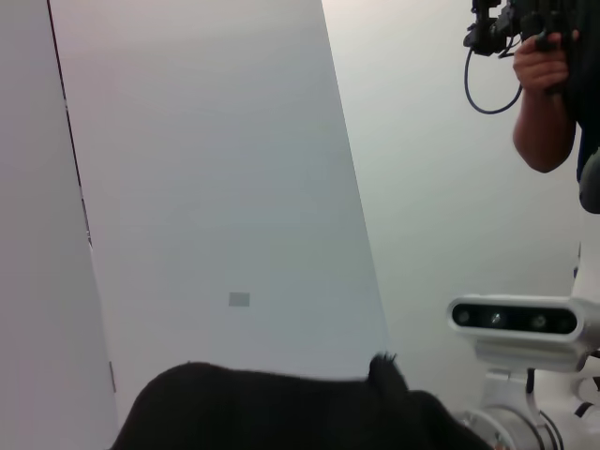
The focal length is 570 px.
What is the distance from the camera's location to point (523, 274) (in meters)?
1.678

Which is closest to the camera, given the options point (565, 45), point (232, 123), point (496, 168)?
point (565, 45)

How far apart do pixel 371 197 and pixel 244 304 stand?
3.288 feet

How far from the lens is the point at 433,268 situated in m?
1.721

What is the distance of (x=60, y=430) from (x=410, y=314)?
120.4cm

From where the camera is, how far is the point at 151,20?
0.850 metres

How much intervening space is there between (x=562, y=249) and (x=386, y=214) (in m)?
0.509

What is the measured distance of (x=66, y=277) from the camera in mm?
776

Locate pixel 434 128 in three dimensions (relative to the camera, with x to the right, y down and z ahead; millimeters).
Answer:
(421, -297, 1718)

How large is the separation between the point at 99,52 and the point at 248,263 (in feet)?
1.249

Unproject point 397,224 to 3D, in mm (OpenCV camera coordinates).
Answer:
(315, -10, 1741)

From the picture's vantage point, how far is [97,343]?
2.646 feet

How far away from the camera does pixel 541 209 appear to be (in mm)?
1676

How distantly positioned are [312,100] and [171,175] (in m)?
0.235

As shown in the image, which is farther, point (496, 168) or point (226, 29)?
point (496, 168)

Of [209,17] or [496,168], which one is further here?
[496,168]

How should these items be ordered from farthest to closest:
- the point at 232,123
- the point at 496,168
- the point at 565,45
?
the point at 496,168 → the point at 232,123 → the point at 565,45

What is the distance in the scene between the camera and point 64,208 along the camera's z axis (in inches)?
31.46

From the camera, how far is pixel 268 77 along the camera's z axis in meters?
0.842

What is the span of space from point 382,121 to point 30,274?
1.261 metres

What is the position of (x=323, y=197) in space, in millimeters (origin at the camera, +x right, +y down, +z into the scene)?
(44, -44, 831)

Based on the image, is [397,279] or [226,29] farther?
[397,279]

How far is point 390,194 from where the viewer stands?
1747 millimetres
